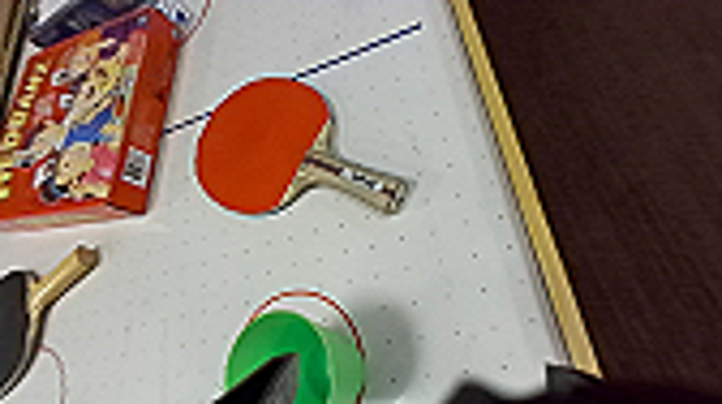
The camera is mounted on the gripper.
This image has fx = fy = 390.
> Okay, the surface at 247,303 versus the surface at 58,264: which one's closer to the camera? Answer in a sentence.
Pretty sure it's the surface at 247,303.
> Depth of the surface at 105,113 from the viewer? Tell me briefly.
Maybe 46.5 cm.
> I want to know how far the surface at 58,264 is from the surface at 285,143. Tell me briefly.
Straight line: 31.5 cm.
> How far does the camera sit from the surface at 706,350? Answer in a sentence.
It's roughly 76.9 cm from the lens.
> Work out how far the surface at 492,311 is from the camera's viewpoint. Answer in a sentence.
That's 27.3 cm.
> From where this photo was taken, how far away is the surface at 285,143? Tell me briefly.
About 38.9 cm.
> Camera distance of the surface at 642,320? Answer in a sentence.
The camera is 82.3 cm from the surface at 642,320.
